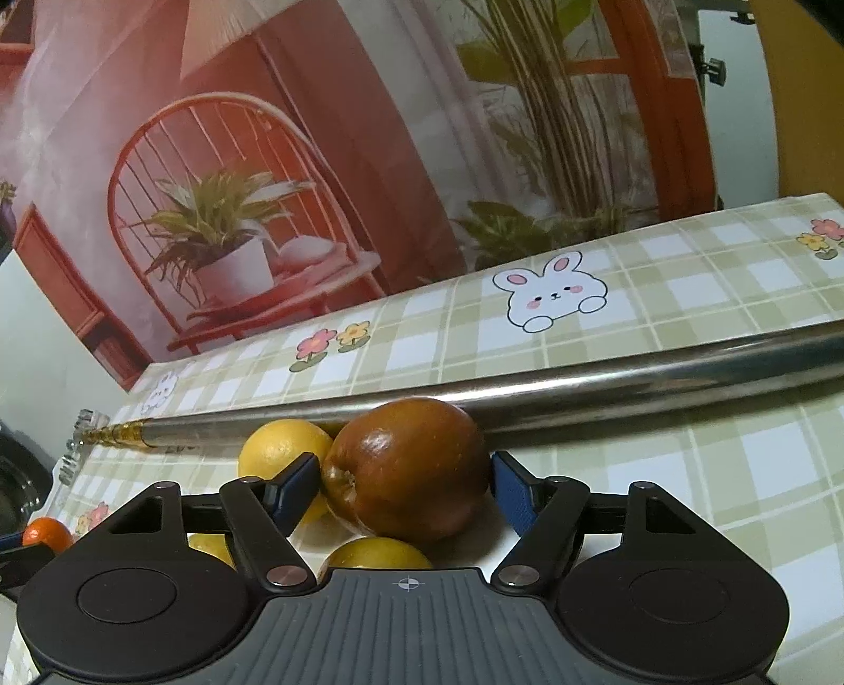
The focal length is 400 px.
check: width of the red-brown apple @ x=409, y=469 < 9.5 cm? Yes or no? yes
